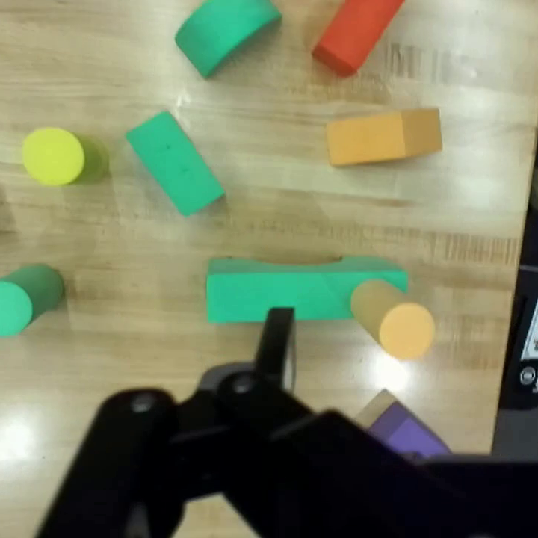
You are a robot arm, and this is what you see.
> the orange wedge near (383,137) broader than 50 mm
no
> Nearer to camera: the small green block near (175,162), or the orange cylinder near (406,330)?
The orange cylinder, it seems.
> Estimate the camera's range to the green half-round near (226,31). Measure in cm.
Roughly 39.5 cm.
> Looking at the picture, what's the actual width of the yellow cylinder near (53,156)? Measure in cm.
Close to 3.5 cm.
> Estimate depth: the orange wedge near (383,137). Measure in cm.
I'd estimate 43.5 cm.
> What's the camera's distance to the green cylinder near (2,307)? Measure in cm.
36.6 cm.
